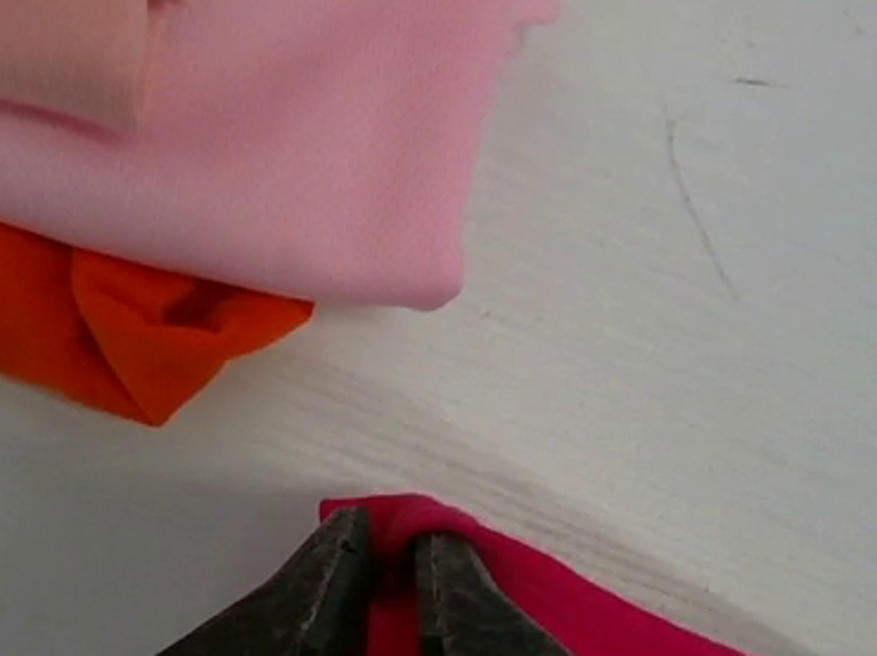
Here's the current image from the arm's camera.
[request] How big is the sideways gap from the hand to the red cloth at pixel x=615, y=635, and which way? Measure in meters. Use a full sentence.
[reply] The off-center distance of the red cloth at pixel x=615, y=635 from the gripper centerline is 0.044 meters to the right.
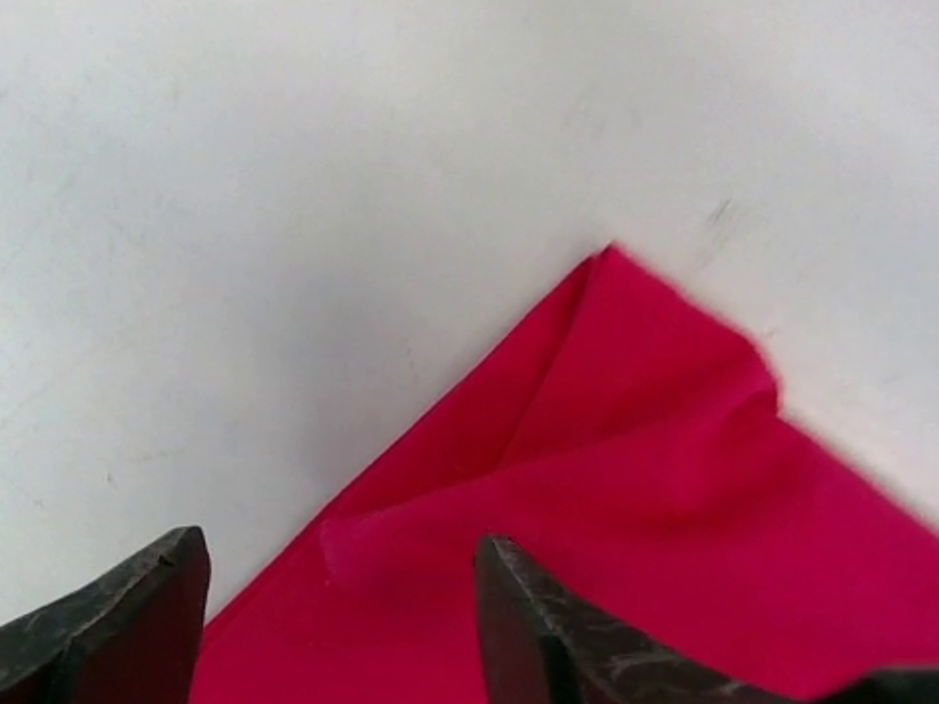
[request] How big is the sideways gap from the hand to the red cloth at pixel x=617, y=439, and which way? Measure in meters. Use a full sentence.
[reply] The off-center distance of the red cloth at pixel x=617, y=439 from the gripper centerline is 0.066 meters to the right.
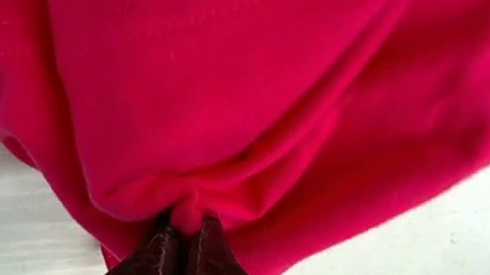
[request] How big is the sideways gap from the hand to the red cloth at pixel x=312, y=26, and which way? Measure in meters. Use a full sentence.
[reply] The off-center distance of the red cloth at pixel x=312, y=26 from the gripper centerline is 0.032 meters to the right.
